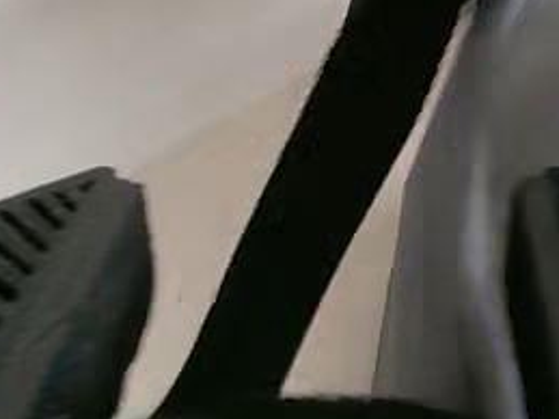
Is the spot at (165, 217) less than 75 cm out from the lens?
Yes
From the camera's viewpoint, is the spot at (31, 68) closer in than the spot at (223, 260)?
Yes
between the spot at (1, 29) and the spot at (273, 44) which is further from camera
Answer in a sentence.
Looking at the spot at (1, 29) and the spot at (273, 44), the one further back is the spot at (273, 44).
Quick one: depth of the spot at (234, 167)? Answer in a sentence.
Measured from the camera, the spot at (234, 167) is 46.5 cm away.
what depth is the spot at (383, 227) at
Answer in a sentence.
As far as I can tell, the spot at (383, 227) is 45.8 cm from the camera.
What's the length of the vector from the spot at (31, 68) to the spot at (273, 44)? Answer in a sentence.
distance from the spot at (31, 68) to the spot at (273, 44) is roughly 14.2 cm
